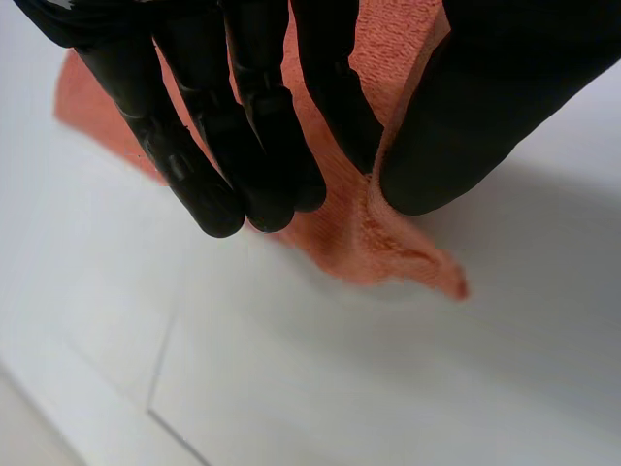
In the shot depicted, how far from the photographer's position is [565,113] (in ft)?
0.471

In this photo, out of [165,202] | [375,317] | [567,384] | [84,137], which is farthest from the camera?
[84,137]

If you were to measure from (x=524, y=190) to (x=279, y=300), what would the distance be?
0.129 meters

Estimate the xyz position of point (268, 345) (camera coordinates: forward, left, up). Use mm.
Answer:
(210, 24, -60)

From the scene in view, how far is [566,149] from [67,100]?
0.393m

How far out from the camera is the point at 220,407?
224 millimetres

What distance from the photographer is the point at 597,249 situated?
0.135 meters

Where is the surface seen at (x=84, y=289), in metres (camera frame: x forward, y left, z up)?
(0.310, 0.186, -0.044)

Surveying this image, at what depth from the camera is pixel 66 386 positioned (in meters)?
0.311

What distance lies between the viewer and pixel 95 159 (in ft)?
1.044

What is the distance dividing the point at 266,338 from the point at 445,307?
10.0 cm

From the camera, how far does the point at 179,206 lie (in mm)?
259

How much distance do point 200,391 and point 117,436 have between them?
0.093 m

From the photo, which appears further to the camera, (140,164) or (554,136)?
(140,164)

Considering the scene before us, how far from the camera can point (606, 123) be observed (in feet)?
0.446

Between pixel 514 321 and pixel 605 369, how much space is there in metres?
0.032

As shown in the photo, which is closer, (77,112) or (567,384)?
(567,384)

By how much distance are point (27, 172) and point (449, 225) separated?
1.364 ft

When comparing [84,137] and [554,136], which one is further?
[84,137]

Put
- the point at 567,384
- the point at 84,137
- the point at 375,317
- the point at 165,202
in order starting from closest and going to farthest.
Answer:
the point at 567,384 → the point at 375,317 → the point at 165,202 → the point at 84,137

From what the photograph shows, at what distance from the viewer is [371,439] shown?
6.91 inches

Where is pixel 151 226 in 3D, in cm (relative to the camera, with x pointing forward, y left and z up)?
(27.3, 11.4, 0.7)

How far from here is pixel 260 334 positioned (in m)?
0.214
